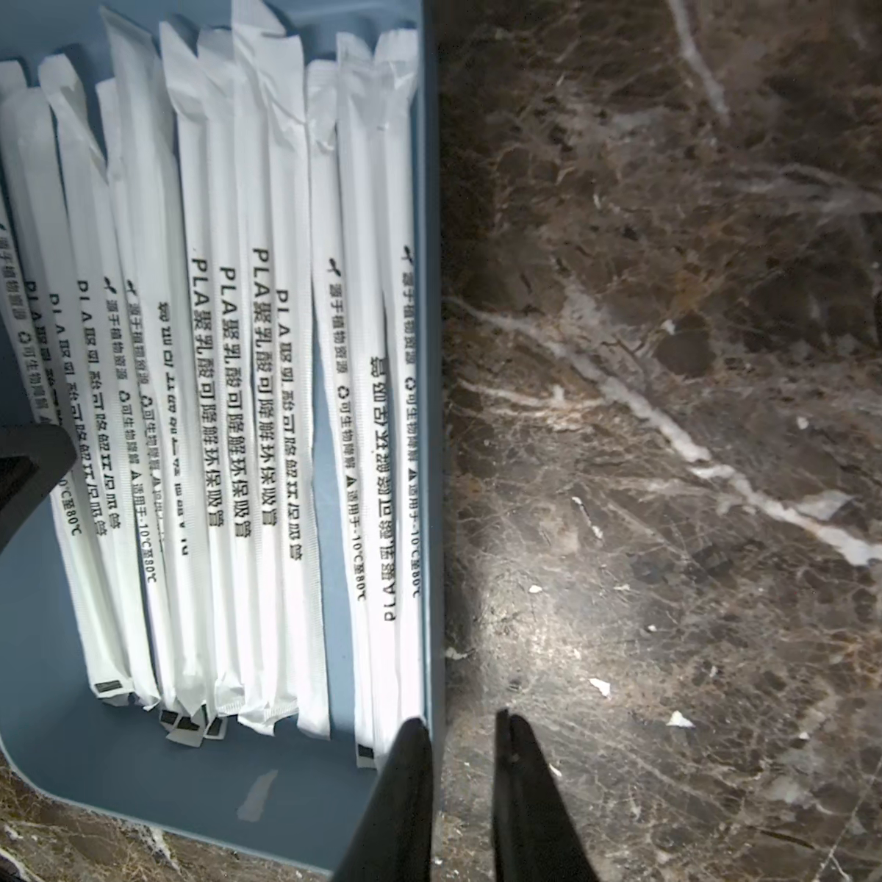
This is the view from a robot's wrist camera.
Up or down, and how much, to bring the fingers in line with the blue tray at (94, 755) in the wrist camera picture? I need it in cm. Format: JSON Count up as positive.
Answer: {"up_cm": -11.4}
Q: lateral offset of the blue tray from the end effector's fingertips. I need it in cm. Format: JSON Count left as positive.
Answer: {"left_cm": 15.6}
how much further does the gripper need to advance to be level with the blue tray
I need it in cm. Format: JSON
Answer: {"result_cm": 7.1}
